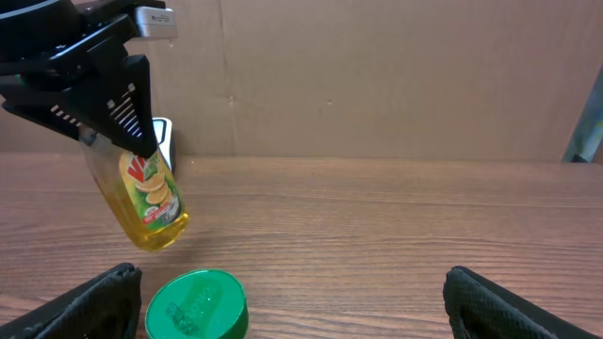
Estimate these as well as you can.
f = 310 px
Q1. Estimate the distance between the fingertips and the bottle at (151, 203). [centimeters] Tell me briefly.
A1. About 21.6 cm straight-line.

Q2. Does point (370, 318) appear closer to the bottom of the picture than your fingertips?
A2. Yes.

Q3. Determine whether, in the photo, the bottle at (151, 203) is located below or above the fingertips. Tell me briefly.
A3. The bottle at (151, 203) appears above the fingertips in the photo.

